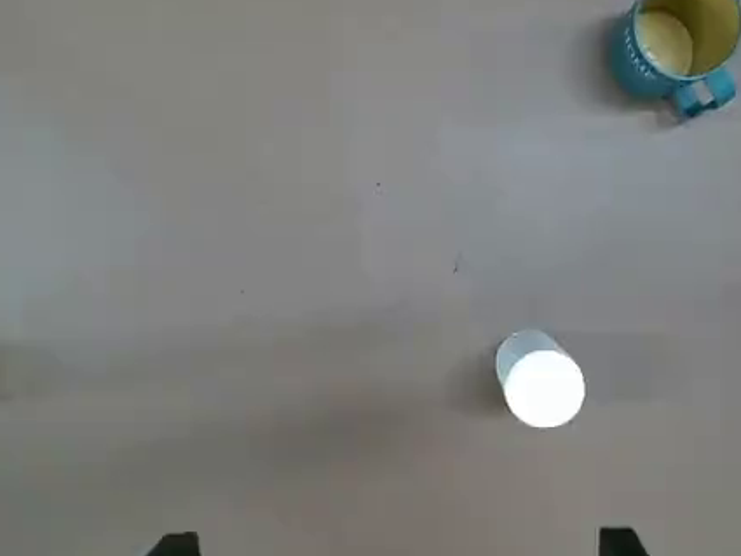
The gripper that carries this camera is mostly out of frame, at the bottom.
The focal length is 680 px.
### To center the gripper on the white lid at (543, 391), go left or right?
right

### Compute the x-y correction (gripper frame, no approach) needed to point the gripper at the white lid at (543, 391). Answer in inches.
right by 3.1, down by 2.0

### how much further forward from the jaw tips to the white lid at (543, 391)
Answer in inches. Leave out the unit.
12.7

